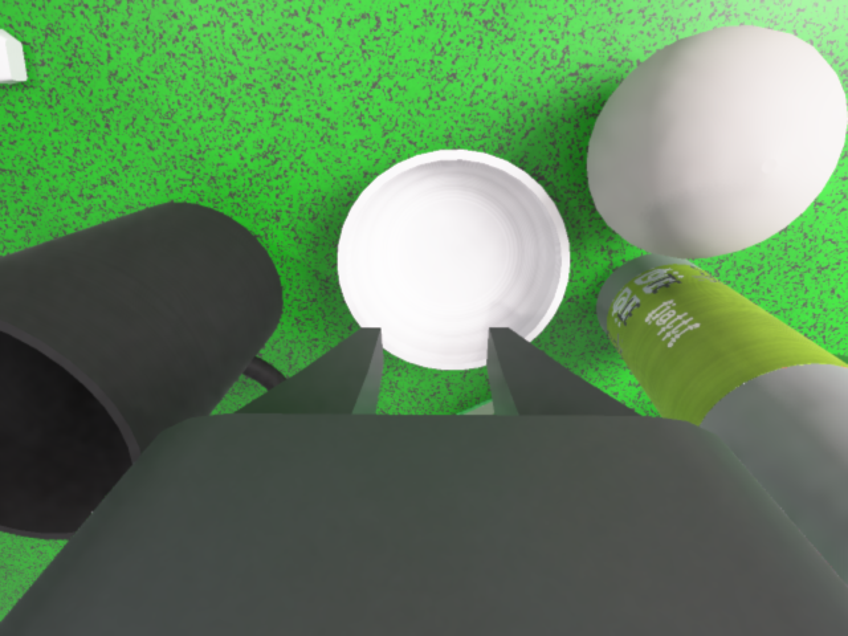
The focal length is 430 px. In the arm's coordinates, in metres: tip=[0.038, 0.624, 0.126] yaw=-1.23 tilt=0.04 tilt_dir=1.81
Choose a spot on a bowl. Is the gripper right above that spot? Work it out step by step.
Bowl: at (452, 257)
Going straight down, the gripper lands at: (441, 256)
Error right in the image ≈ 0.005 m
Error up in the image ≈ 0.000 m
Image right, in the arm's axes = (cos(yaw), sin(yaw)) = (cos(-1.23), sin(-1.23)) = (0.334, -0.942)
Image up, in the arm's axes = (-sin(yaw), cos(yaw)) = (0.942, 0.334)
Move = error right · image right + error up · image up = 0.005 · (0.334, -0.942) + 0.000 · (0.942, 0.334) = (0.002, -0.005) m
Target = tip + move = (0.038, 0.624) + (0.002, -0.005) = (0.040, 0.619) m
Length of the move = √(0.002² + (-0.005)²) = 0.005 m
Lined up (within 0.02 m)? 0.005 < 0.02, so yes
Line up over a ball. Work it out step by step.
Ball: at (717, 142)
Going straight down, the gripper lands at: (441, 256)
Error right in the image ≈ 0.070 m
Error up in the image ≈ 0.051 m
Image right, in the arm's axes = (cos(yaw), sin(yaw)) = (cos(-1.23), sin(-1.23)) = (0.334, -0.942)
Image up, in the arm's axes = (-sin(yaw), cos(yaw)) = (0.942, 0.334)
Move = error right · image right + error up · image up = 0.070 · (0.334, -0.942) + 0.051 · (0.942, 0.334) = (0.071, -0.049) m
Target = tip + move = (0.038, 0.624) + (0.071, -0.049) = (0.109, 0.575) m
Length of the move = √(0.071² + (-0.049)²) = 0.086 m
Lined up already (within 0.02 m)? 0.086 ≥ 0.02, so no
